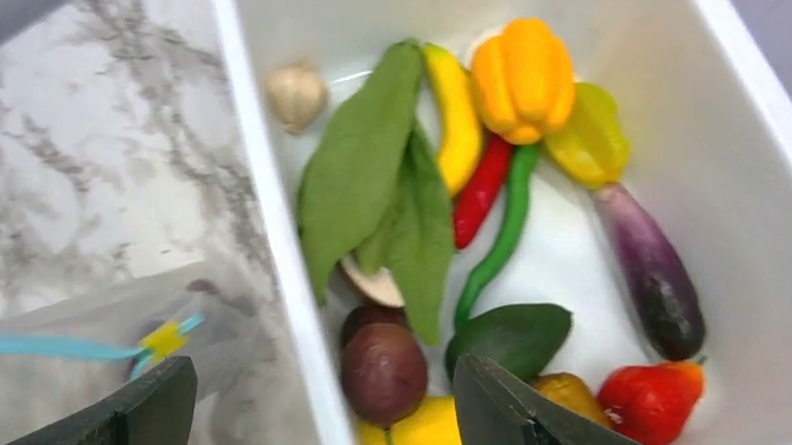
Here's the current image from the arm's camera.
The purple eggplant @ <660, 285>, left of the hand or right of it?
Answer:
right
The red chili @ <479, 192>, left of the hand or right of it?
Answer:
right
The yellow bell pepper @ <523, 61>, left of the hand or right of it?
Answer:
right
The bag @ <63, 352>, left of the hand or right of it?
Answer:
left
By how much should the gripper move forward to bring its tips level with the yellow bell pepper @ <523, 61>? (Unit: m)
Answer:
0.318 meters
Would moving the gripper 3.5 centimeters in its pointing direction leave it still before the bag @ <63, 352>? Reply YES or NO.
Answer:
NO
